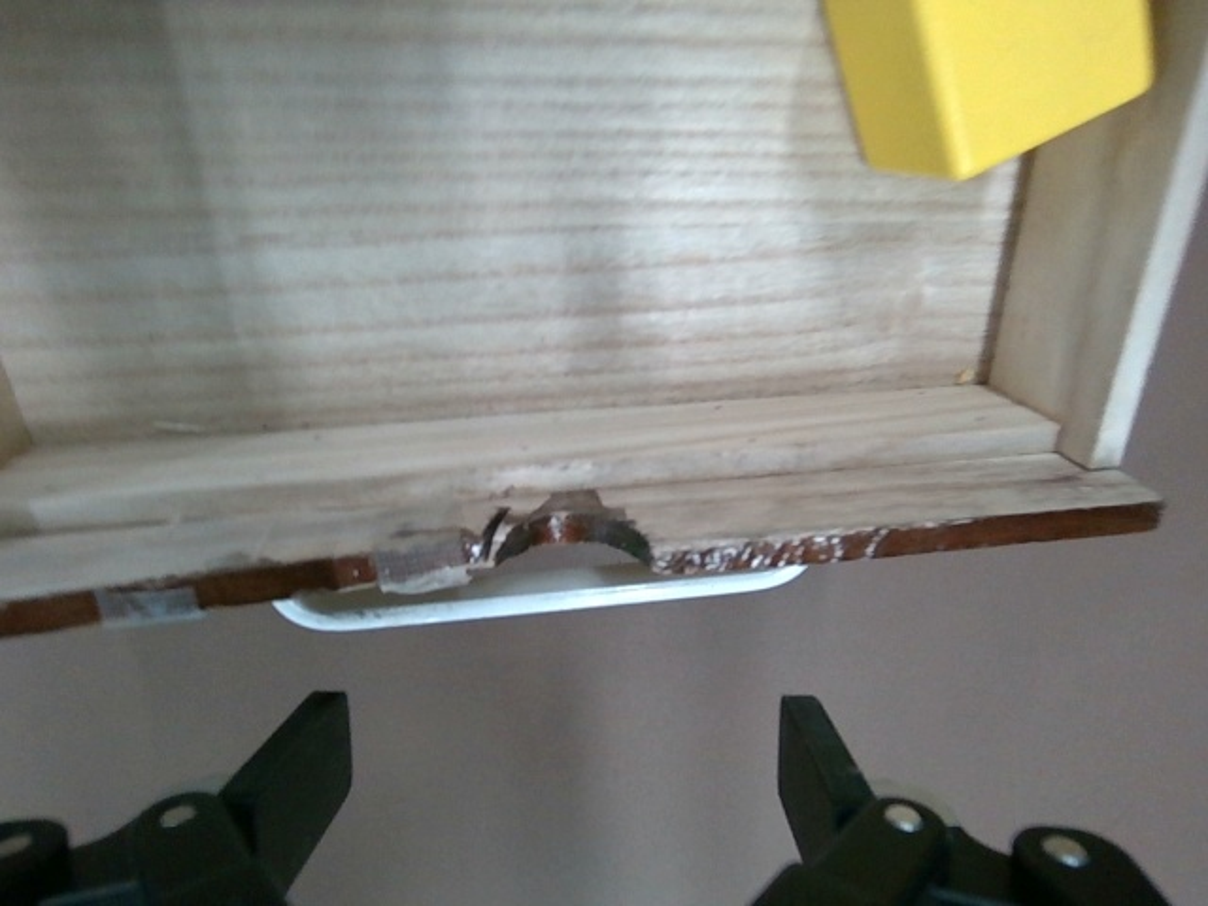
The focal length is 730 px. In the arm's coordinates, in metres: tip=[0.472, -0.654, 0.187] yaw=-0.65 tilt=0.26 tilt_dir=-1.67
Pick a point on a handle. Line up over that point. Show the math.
Handle: pixel (548, 599)
Going straight down, the gripper lands at: (547, 606)
Gap right in the picture ≈ 0.000 m
Gap up in the picture ≈ 0.002 m
Picture right, in the arm's axes = (cos(yaw), sin(yaw)) = (cos(-0.65), sin(-0.65)) = (0.796, -0.605)
Picture up, in the arm's axes = (-sin(yaw), cos(yaw)) = (0.605, 0.796)
Move = gap right × picture right + gap up × picture up = 0.000 × (0.796, -0.605) + 0.002 × (0.605, 0.796) = (0.001, 0.002) m
Target = tip + move = (0.472, -0.654) + (0.001, 0.002) = (0.473, -0.652) m
Distance to move = √(0.001² + 0.002²) = 0.002 m
Lined up before moving (within 0.02 m)? 0.002 < 0.02, so yes
